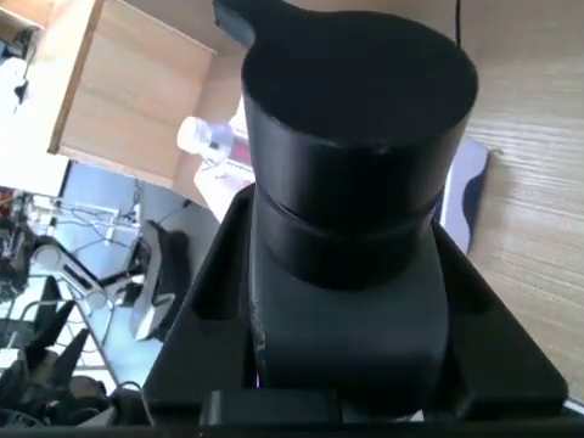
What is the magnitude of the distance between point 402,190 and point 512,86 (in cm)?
40.6

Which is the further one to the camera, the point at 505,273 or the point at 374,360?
the point at 505,273

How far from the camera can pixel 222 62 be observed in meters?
0.876

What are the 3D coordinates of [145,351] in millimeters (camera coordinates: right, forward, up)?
(-821, 2207, -740)

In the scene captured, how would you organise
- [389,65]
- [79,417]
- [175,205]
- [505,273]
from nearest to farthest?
[389,65] → [505,273] → [79,417] → [175,205]

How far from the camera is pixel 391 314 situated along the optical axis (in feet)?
0.242

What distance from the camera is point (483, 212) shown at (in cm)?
37.9

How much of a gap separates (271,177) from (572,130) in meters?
0.377

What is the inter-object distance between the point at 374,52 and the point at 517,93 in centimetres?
39.3

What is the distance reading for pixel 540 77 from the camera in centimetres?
37.2

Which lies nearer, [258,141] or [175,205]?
[258,141]

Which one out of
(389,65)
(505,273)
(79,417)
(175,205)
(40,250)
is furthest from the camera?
(175,205)

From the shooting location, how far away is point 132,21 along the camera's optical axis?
774mm

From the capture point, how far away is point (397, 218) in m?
0.064

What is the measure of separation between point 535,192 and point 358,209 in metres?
0.355

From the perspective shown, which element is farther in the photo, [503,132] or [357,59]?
[503,132]

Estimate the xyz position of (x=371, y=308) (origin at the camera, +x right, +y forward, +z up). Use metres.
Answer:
(0.015, 0.075, -0.017)

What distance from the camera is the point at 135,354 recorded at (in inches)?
89.93

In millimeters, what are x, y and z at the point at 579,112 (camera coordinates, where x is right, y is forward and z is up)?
(249, 341, 92)

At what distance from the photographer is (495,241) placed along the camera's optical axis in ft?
1.195

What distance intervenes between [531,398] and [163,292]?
1987mm

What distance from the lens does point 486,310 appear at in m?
0.084

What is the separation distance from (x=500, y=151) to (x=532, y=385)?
0.363m
